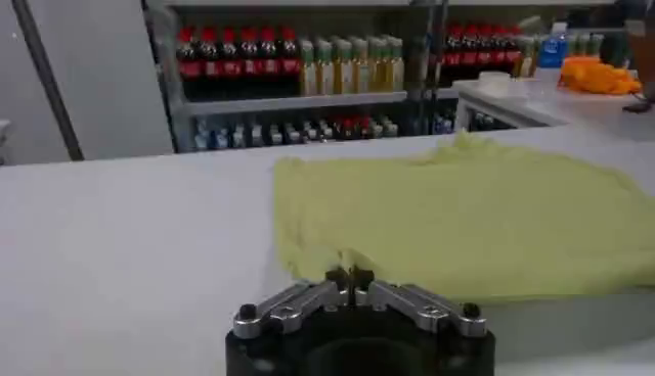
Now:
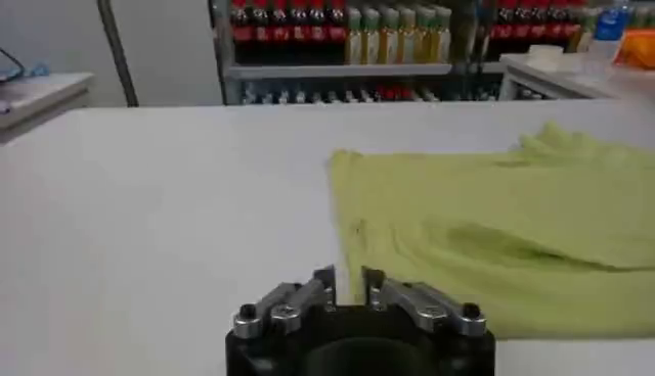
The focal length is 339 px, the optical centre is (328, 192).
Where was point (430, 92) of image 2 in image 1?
[388, 120]
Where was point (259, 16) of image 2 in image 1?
[207, 51]
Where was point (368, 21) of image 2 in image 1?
[321, 53]
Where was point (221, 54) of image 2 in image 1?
[168, 93]
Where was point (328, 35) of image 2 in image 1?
[281, 67]
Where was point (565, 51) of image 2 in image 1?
[511, 77]
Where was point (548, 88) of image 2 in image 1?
[500, 112]
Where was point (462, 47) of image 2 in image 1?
[415, 75]
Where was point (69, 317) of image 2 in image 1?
out of view
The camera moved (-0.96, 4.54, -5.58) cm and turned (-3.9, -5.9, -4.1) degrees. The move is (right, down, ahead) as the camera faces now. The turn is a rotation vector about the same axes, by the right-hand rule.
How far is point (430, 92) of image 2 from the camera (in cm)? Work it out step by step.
Same point in image 1: (388, 120)
Lens distortion: small
Corrected for the turn = (388, 120) rotated by (3.9, 5.9, 4.1) degrees = (432, 99)
Disparity in y = 99 - 92 = 7 px, too small to triangulate
Depth ≈ 153.1 cm
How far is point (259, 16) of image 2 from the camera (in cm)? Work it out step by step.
Same point in image 1: (207, 51)
Lens distortion: small
Corrected for the turn = (207, 51) rotated by (3.9, 5.9, 4.1) degrees = (253, 21)
Disparity in x = 253 - 259 = -6 px, too small to triangulate
Depth ≈ 123.4 cm
